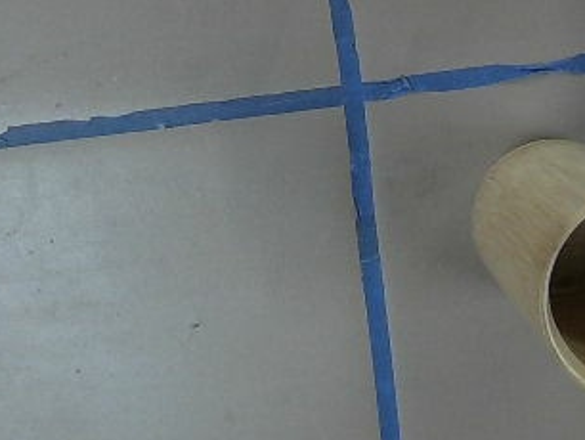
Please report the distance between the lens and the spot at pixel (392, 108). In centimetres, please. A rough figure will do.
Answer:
Roughly 43 cm.
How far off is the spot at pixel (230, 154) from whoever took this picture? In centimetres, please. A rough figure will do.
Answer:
Approximately 44 cm.
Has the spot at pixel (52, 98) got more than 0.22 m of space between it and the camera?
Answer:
Yep
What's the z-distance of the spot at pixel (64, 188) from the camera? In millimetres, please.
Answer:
Close to 445 mm.
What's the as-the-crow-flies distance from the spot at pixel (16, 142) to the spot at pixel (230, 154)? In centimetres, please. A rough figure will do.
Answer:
Around 11 cm, point to point.
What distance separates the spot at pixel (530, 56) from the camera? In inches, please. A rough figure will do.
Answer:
Maybe 17 in.
